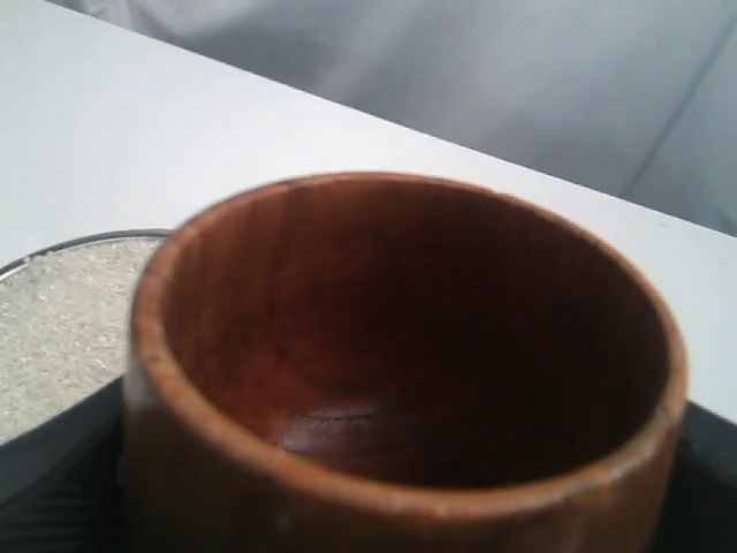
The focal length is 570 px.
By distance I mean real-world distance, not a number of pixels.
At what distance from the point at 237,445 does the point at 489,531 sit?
26mm

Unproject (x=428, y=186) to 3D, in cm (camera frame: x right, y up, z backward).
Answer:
(1.2, 1.3, -11.0)

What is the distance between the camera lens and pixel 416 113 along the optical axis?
762mm

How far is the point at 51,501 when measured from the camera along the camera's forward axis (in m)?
0.07

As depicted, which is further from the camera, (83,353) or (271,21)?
(271,21)

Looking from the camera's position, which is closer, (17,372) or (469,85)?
(17,372)

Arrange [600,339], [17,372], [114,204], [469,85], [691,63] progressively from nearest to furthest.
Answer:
[600,339] < [17,372] < [114,204] < [691,63] < [469,85]

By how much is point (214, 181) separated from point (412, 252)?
402 mm

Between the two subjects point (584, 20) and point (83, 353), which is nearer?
point (83, 353)

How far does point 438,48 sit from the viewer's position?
0.69m

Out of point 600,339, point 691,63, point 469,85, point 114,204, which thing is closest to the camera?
point 600,339

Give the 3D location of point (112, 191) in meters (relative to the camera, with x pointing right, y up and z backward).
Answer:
(-0.209, 0.050, -0.468)

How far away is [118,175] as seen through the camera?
482 millimetres

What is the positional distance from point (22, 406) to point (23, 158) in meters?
0.28

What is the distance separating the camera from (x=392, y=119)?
2.560ft

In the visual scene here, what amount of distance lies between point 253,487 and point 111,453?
3.5cm

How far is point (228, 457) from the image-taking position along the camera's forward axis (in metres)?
0.06

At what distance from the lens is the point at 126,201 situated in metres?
0.46

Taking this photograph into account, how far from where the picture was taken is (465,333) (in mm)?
117

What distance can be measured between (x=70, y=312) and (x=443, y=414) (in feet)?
0.94

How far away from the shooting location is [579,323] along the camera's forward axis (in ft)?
0.33

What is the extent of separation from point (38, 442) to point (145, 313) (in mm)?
24

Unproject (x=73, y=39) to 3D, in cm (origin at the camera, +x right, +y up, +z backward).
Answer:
(-33.0, 23.9, -64.2)
